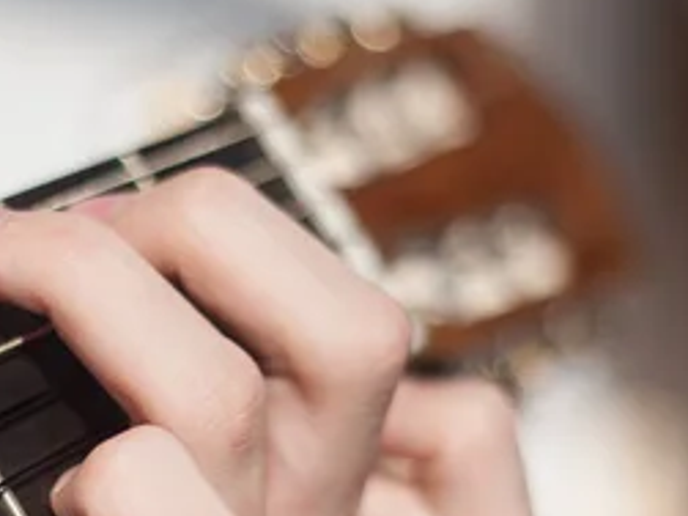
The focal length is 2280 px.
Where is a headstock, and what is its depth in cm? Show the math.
Location: (442, 177)
Opposite edges: (280, 39), (587, 300)
Apparent size = sqrt((587 - 280)**2 + (300 - 39)**2) = 403 px
True size ~ 7.3 cm
Distance from the camera = focal length * true size / apparent size = 2280 * 7.3 / 403 = 41.3 cm
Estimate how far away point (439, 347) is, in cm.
40.5
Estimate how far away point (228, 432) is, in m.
0.322
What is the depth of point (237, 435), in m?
0.323
